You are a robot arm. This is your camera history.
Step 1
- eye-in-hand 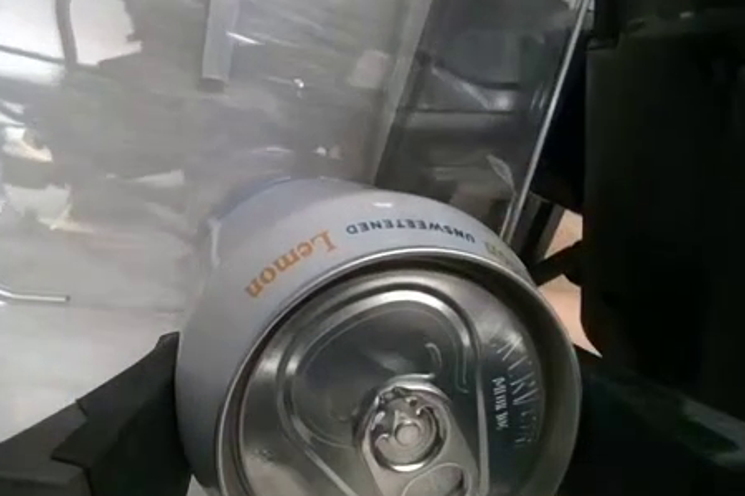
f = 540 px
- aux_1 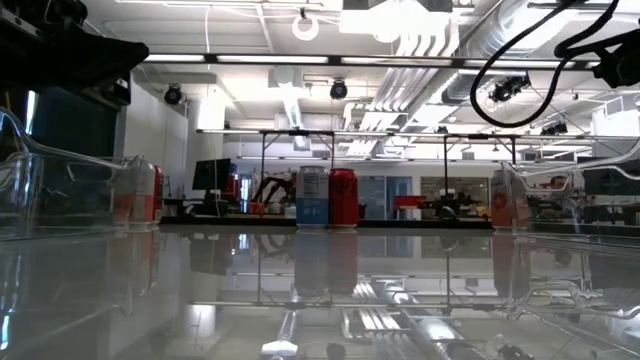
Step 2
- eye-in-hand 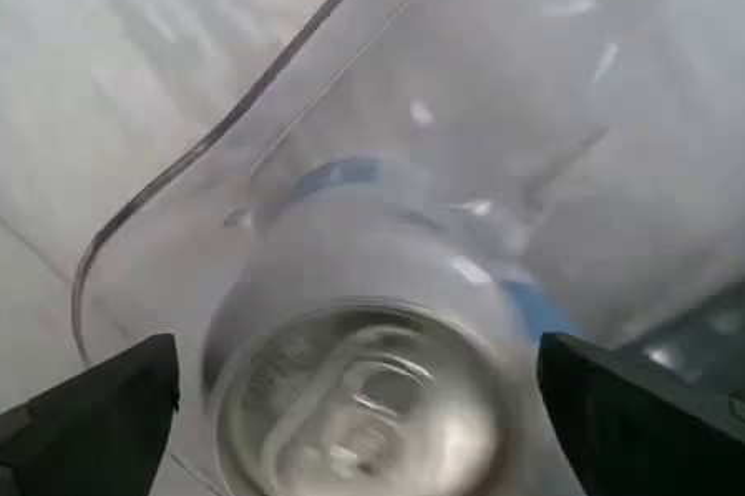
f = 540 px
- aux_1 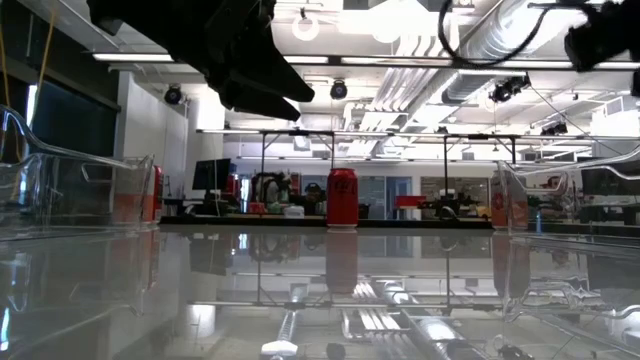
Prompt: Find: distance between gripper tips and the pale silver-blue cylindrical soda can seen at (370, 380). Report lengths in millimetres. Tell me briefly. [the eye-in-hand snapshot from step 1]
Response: Something like 28 mm.

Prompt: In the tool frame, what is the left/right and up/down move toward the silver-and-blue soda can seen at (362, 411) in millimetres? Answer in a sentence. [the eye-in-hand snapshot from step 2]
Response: Move the gripper 1 mm to the left and 12 mm down.

